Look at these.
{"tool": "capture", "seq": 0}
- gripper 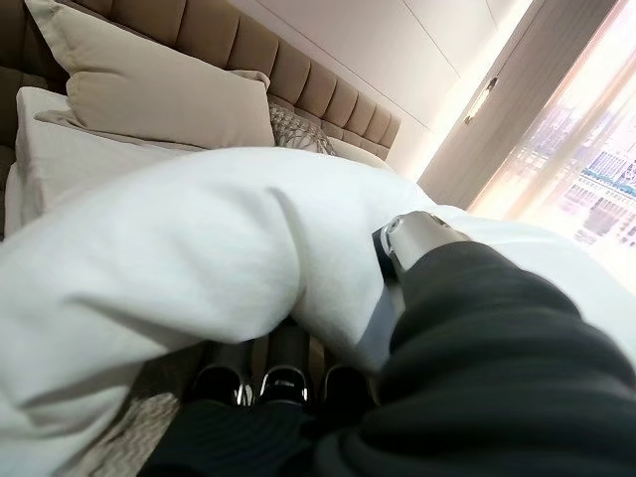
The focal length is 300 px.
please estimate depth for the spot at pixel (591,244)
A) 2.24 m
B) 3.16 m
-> A
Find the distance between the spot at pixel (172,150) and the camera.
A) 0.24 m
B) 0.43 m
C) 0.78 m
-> C
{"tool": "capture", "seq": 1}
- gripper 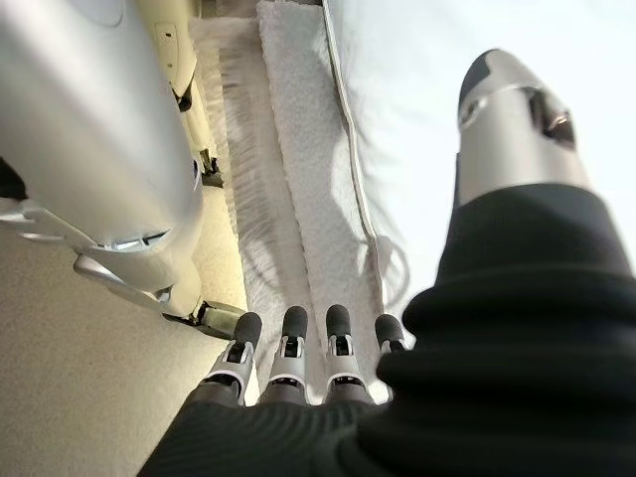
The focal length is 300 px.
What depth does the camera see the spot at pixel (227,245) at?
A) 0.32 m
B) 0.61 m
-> B
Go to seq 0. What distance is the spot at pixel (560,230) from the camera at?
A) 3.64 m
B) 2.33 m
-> B
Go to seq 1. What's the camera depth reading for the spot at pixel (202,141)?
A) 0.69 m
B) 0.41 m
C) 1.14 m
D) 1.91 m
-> A
